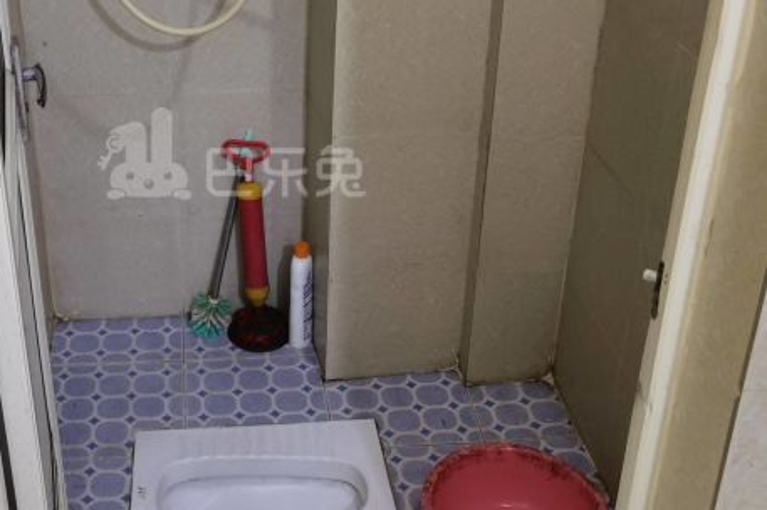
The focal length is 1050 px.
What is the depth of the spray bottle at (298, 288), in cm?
234.9
